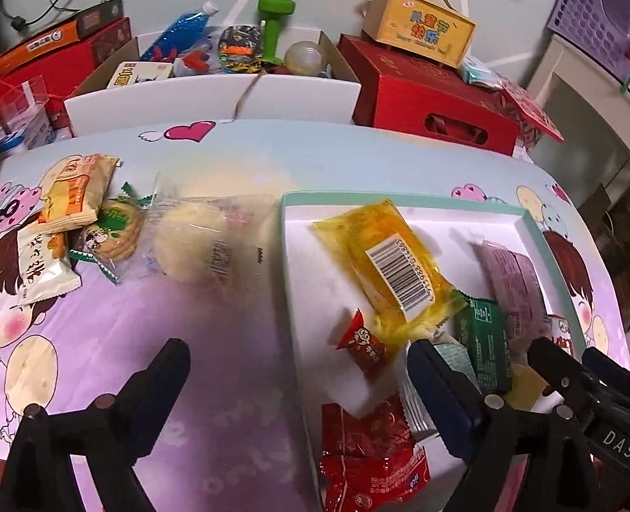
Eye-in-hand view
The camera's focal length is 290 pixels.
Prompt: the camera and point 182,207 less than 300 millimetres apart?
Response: Yes

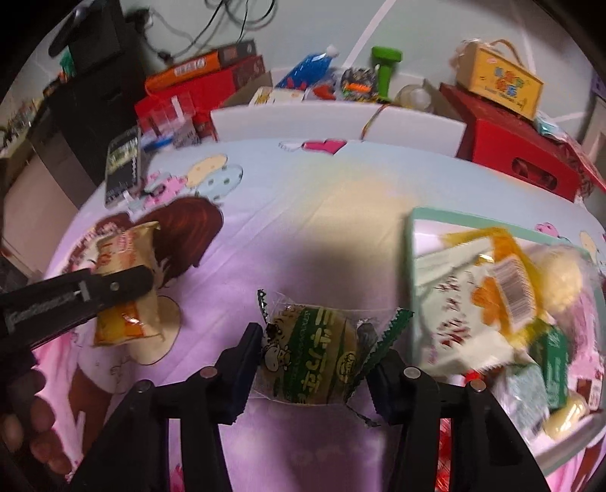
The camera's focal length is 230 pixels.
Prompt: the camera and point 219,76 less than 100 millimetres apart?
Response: No

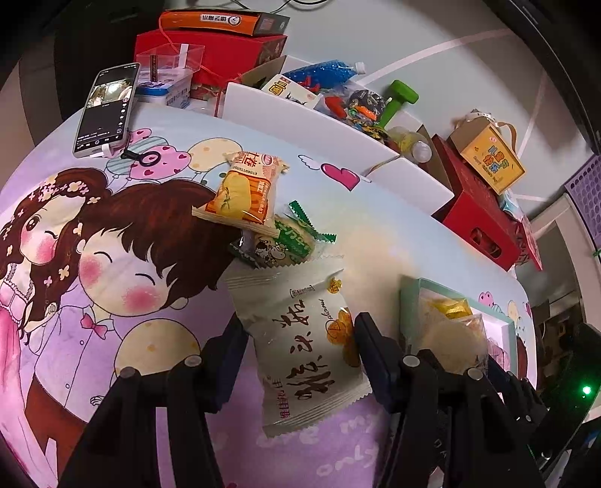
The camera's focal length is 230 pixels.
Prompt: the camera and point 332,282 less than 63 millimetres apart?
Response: No

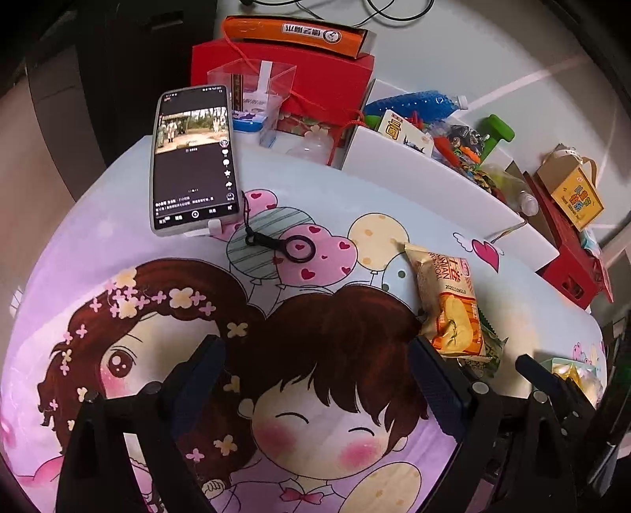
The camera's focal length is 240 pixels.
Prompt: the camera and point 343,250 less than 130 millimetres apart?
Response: No

